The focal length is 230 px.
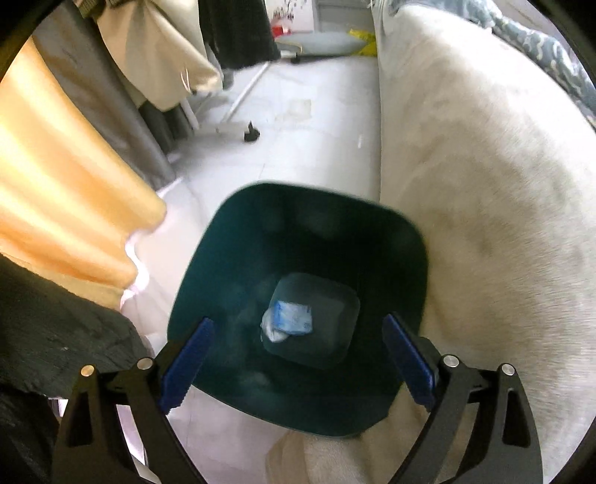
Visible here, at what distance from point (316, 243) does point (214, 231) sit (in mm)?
169

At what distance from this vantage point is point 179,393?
6.5 centimetres

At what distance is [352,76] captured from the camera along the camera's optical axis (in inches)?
30.22

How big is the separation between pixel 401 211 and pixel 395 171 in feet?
0.342

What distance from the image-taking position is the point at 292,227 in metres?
0.321

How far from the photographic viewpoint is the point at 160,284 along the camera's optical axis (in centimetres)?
52.1

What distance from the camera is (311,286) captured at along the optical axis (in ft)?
1.498

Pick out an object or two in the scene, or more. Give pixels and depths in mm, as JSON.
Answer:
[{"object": "bin", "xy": [231, 238], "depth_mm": 259}, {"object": "blue wrapper", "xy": [292, 318], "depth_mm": 411}]

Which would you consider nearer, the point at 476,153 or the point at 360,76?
the point at 476,153

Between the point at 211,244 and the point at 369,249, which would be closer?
the point at 211,244

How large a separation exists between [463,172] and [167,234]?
0.656 m

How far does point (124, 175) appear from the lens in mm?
395

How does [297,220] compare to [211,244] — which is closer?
[211,244]

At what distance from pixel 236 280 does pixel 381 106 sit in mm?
600

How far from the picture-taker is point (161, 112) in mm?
492

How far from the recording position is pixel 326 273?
1.455 feet

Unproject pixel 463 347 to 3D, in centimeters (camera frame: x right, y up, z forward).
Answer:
(9.4, -5.5, 9.6)

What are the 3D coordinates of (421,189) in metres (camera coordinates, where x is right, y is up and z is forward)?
(0.123, 0.060, 0.197)
